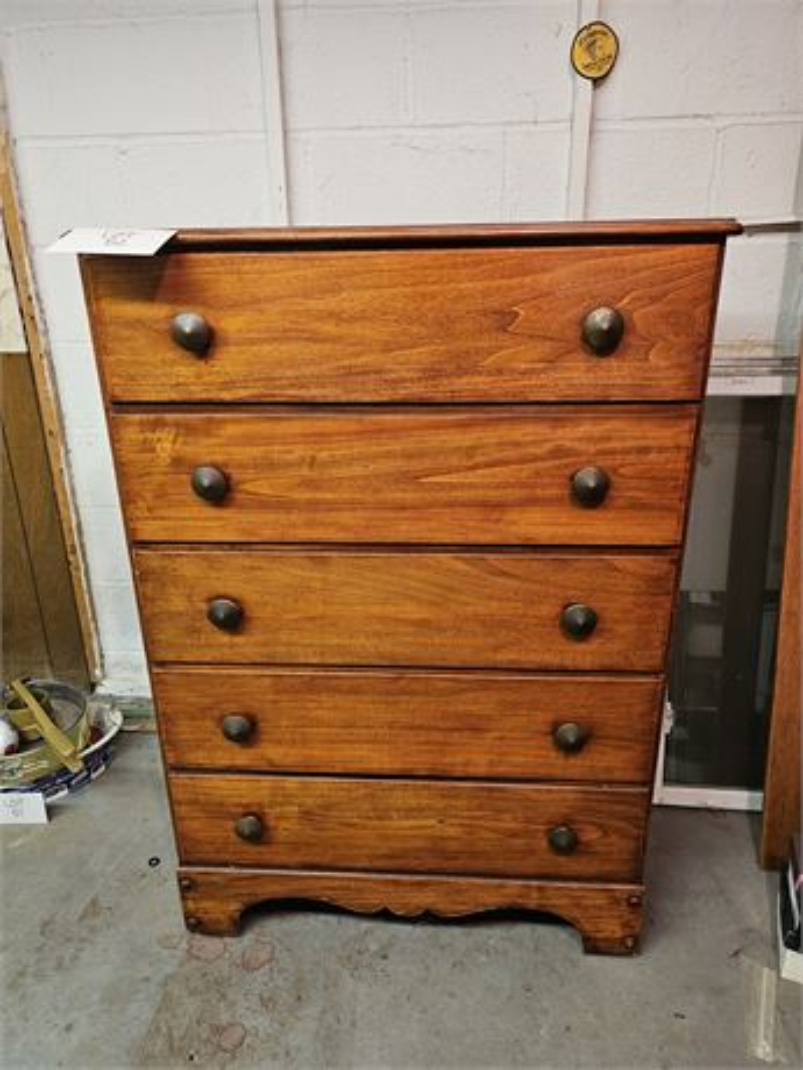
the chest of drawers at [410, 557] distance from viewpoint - 1.49 m.
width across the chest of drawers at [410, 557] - 0.78 m.
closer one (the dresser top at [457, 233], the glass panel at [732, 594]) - The dresser top.
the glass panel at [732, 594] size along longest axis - 0.75 m.
